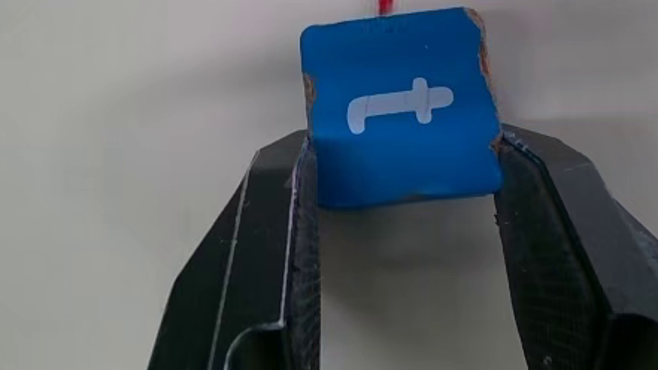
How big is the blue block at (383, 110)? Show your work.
Physical span ≈ 3.0 cm
Opposite edges: (309, 119), (493, 98)
Apparent span = √((493 - 309)² + (119 - 98)²) = 185 px
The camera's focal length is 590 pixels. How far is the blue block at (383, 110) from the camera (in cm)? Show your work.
Distance from the camera = focal length × physical span / apparent span = 590 × 3.0 / 185 = 9.6 cm
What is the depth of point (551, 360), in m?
0.07
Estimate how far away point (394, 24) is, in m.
0.10
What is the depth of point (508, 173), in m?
0.09
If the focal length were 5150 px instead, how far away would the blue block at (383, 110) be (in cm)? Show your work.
Distance from the camera = focal length × physical span / apparent span = 5150 × 3.0 / 185 = 83.5 cm
